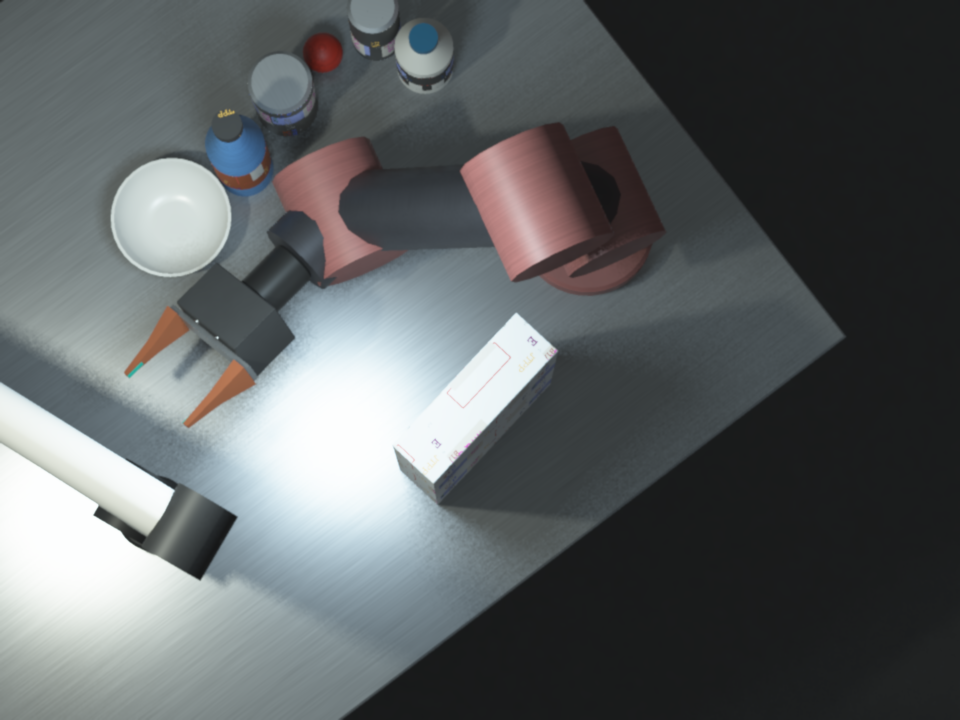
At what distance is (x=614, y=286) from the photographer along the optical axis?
298.7cm

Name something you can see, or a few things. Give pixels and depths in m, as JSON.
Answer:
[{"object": "ball", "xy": [322, 52], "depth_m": 3.005}]

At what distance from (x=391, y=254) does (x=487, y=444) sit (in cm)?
21.7

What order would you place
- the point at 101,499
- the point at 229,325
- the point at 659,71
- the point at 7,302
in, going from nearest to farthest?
the point at 101,499, the point at 229,325, the point at 7,302, the point at 659,71

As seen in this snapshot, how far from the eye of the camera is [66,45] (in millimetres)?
3049

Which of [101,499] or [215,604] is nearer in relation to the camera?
[101,499]

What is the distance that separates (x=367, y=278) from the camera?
301.9 centimetres

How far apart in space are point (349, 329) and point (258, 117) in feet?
0.80

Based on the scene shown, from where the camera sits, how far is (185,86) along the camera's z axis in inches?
119.83

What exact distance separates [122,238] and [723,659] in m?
1.06

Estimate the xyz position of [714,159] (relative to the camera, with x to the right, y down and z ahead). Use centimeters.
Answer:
(30.4, -26.0, 370.2)

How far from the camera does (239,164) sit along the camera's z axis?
113.39 inches

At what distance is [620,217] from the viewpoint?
280.3cm

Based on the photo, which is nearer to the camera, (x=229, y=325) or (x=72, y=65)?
(x=229, y=325)

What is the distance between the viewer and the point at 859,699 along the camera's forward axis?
361.8cm

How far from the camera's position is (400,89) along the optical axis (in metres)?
3.04

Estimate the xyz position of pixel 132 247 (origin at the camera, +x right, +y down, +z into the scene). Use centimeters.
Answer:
(-36.5, -11.8, 299.9)

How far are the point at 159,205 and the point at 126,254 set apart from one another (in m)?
0.08
